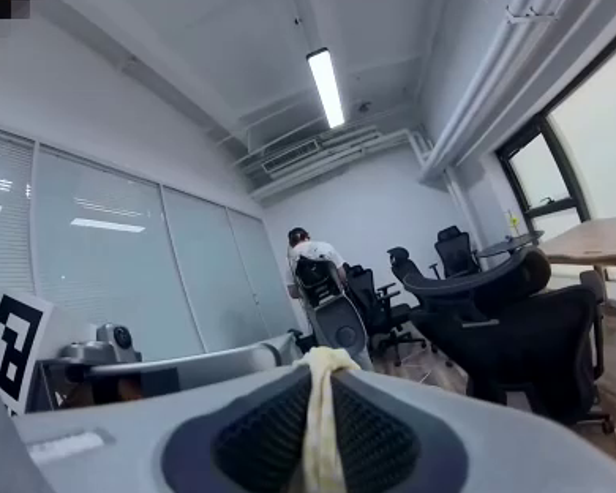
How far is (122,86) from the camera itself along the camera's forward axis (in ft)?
6.04

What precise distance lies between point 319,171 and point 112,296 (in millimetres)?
3458

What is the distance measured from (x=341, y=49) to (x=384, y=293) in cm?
306.4

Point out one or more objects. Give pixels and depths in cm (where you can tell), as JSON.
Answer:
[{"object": "chair", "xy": [525, 324], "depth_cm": 45.0}, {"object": "cloth", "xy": [316, 470]}]

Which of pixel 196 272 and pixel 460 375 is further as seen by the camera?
pixel 196 272

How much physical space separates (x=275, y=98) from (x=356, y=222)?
7.640ft

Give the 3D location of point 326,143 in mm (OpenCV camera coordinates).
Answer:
(295, -1719, 3798)

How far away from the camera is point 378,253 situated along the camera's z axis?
13.003ft

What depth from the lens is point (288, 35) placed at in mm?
2106

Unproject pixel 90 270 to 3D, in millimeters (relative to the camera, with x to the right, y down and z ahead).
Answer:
(-1386, 150, 1229)

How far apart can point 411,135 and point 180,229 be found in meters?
3.70

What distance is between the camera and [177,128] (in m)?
2.66

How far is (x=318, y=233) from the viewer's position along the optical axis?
423.0cm

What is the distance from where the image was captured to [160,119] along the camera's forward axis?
235.9 centimetres

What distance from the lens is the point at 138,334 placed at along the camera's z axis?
54.97 inches

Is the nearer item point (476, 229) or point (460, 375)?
point (460, 375)

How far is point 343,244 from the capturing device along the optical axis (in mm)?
4112

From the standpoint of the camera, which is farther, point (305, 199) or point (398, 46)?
point (305, 199)
